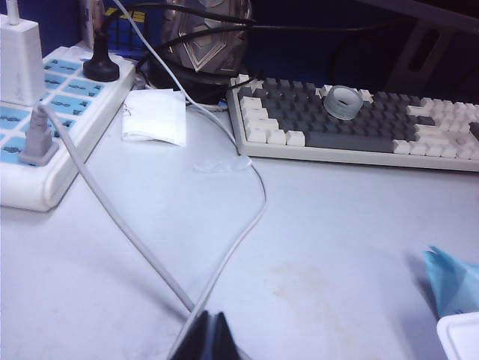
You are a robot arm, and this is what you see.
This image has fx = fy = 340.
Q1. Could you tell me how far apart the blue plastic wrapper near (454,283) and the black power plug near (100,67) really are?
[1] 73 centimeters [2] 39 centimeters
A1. [2] 39 centimeters

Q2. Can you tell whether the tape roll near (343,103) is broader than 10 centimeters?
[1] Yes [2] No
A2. [2] No

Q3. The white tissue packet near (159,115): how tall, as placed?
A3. 2 centimeters

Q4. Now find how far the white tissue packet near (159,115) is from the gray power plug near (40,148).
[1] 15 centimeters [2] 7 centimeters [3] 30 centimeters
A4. [1] 15 centimeters

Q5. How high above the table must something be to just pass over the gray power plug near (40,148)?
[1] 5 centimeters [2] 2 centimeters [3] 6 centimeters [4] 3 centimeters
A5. [3] 6 centimeters

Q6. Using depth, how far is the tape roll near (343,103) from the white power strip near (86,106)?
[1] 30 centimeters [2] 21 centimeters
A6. [1] 30 centimeters

